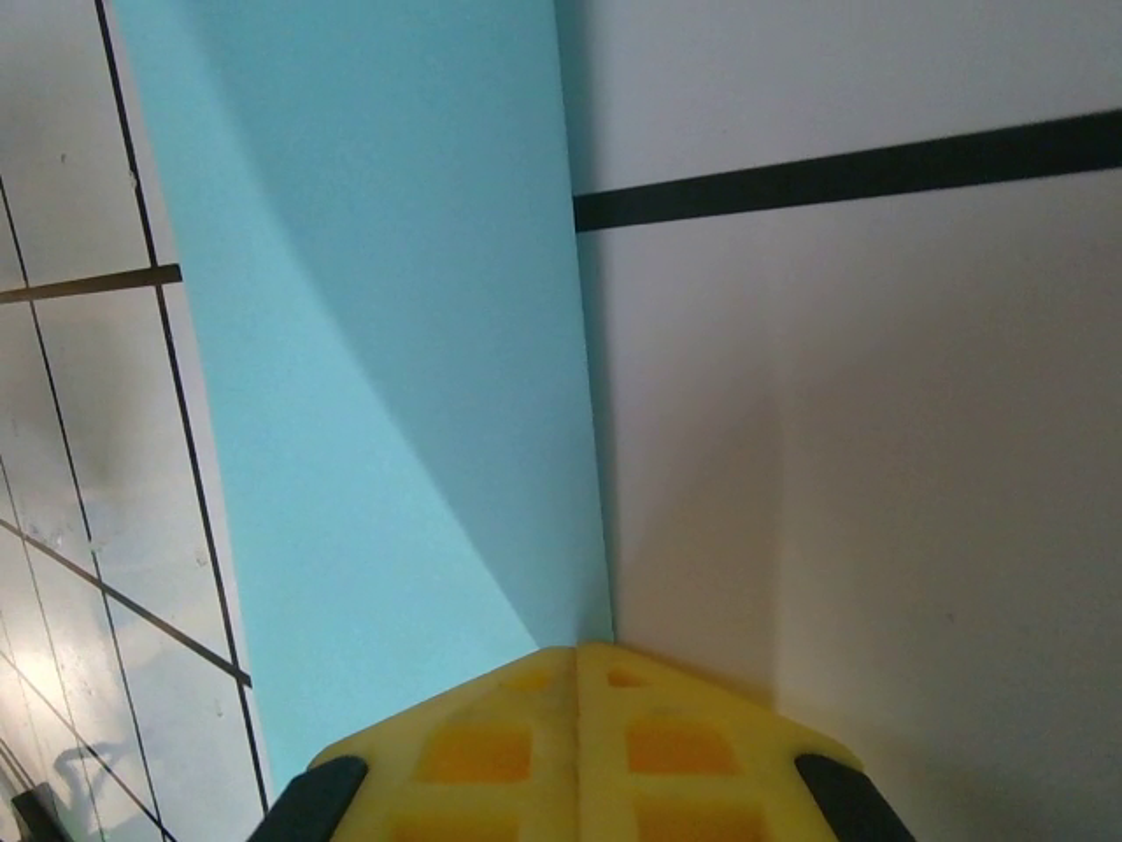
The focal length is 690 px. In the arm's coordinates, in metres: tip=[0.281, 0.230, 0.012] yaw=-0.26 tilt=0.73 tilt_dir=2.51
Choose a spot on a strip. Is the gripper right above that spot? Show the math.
Strip: pixel (1073, 144)
Where the gripper would land: (585, 677)
Gap right in the image ≈ 0.048 m
Gap up in the image ≈ 0.062 m
Image right, in the arm's axes = (cos(yaw), sin(yaw)) = (cos(-0.26), sin(-0.26)) = (0.966, -0.257)
Image up, in the arm's axes = (-sin(yaw), cos(yaw)) = (0.257, 0.966)
Move = gap right × image right + gap up × image up = 0.048 × (0.966, -0.257) + 0.062 × (0.257, 0.966) = (0.062, 0.048) m
Goal = tip + move = (0.281, 0.230) + (0.062, 0.048) = (0.343, 0.278) m
Distance to move = √(0.062² + 0.048²) = 0.078 m
Lined up (within 0.02 m)? 0.078 ≥ 0.02, so no
